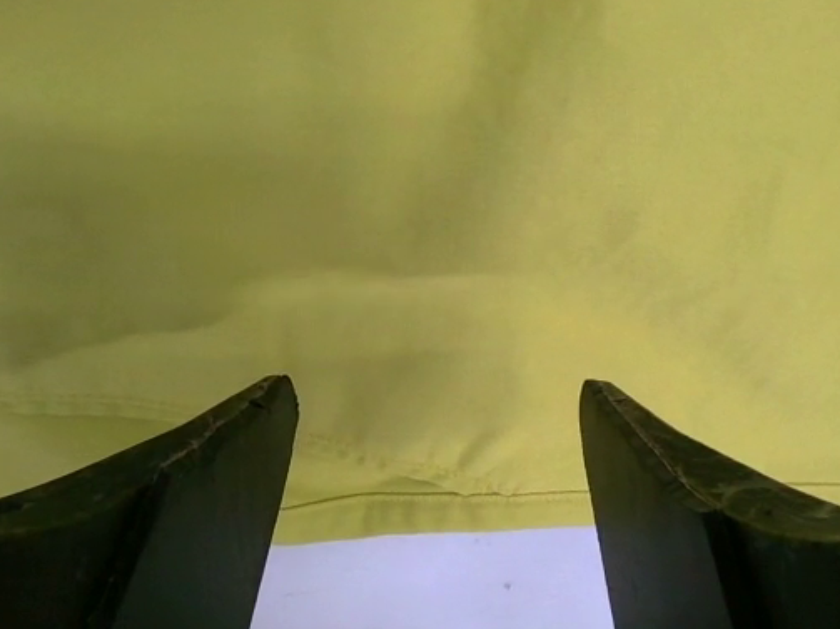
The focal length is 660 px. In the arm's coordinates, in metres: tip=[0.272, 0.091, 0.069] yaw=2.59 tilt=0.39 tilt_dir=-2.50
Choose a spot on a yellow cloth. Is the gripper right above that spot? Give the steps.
Yellow cloth: pixel (443, 169)
Spot straight below the gripper: (415, 287)
Offset right in the image ≈ 0.009 m
Offset up in the image ≈ 0.036 m
Image right, in the arm's axes = (cos(yaw), sin(yaw)) = (cos(2.59), sin(2.59)) = (-0.852, 0.524)
Image up, in the arm's axes = (-sin(yaw), cos(yaw)) = (-0.524, -0.852)
Move = offset right × image right + offset up × image up = 0.009 × (-0.852, 0.524) + 0.036 × (-0.524, -0.852) = (-0.027, -0.026) m
Target = tip + move = (0.272, 0.091) + (-0.027, -0.026) = (0.245, 0.065) m
Distance to move = √((-0.027)² + (-0.026)²) = 0.037 m
Lined up (within 0.02 m)? 0.037 ≥ 0.02, so no
